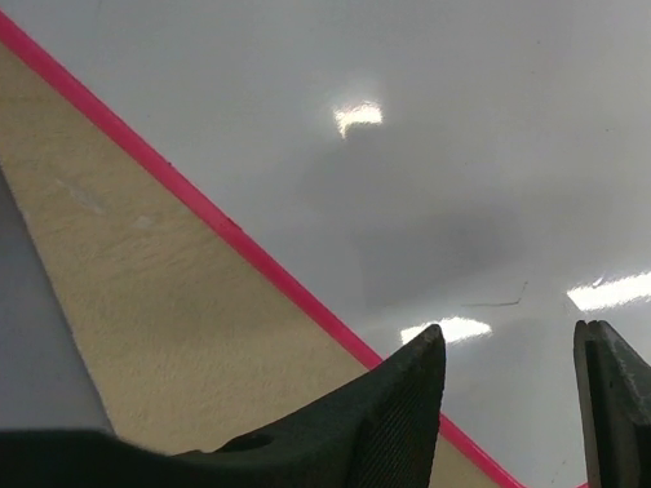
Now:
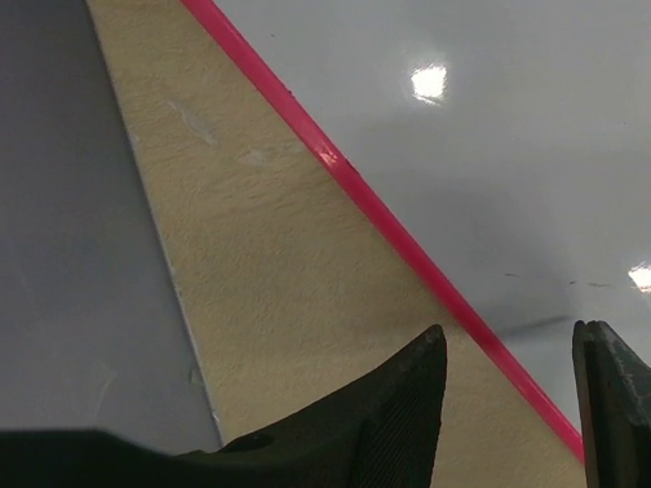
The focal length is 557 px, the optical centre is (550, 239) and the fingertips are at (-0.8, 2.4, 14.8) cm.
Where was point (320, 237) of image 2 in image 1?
[212, 287]
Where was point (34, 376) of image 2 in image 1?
out of view
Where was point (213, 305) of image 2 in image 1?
[115, 359]
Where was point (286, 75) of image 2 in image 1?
[163, 148]
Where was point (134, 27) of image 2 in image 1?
[17, 118]
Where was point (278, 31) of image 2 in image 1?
[153, 112]
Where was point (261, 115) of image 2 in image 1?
[147, 184]
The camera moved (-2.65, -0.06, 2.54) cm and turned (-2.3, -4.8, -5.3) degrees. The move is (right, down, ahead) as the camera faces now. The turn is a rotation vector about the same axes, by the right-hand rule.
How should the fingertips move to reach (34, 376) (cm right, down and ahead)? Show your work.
In image 1: out of view, so can't triangulate
Depth by eye ≈ 15.6 cm
Right of the camera ≈ -14.7 cm
Down from the camera ≈ 3.9 cm
From the fingertips = (right, down, depth) - fingertips = (-14.7, 3.9, 15.6) - (-0.8, 2.4, 14.8) = (-13.9, 1.5, 0.8) cm
Between the fingers? no
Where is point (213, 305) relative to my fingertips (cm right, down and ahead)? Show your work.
In image 1: (115, 359)
Lens distortion: small, but the shift is too small to rely on once the turn is undone
Depth by eye ≈ 15.4 cm
Right of the camera = (x - centre x) · depth / focal length = (213 - 550) · 15.4 / 557 = -9.3 cm
Down from the camera = (y - centre y) · depth / focal length = (305 - 239) · 15.4 / 557 = 1.8 cm
From the fingertips = (right, down, depth) - fingertips = (-9.3, 1.8, 15.4) - (-0.8, 2.4, 14.8) = (-8.5, -0.6, 0.6) cm
Between the fingers? no
